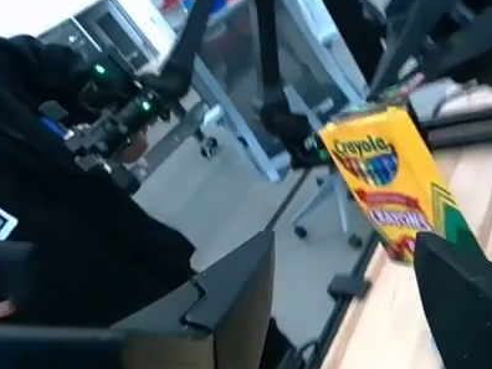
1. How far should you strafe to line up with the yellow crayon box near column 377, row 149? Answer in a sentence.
Centering the tool tip on the yellow crayon box calls for a sideways translation of 2.4 cm to the right.
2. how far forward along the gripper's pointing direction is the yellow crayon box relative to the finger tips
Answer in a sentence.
In the pointing direction, the distance still to close between the jaws and the yellow crayon box is 10.1 cm.
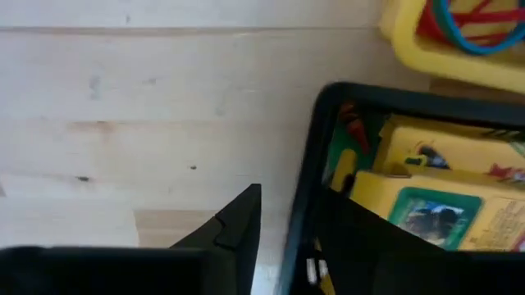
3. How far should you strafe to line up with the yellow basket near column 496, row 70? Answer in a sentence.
Centering the tool tip on the yellow basket calls for a sideways translation of 4.6 cm to the right.
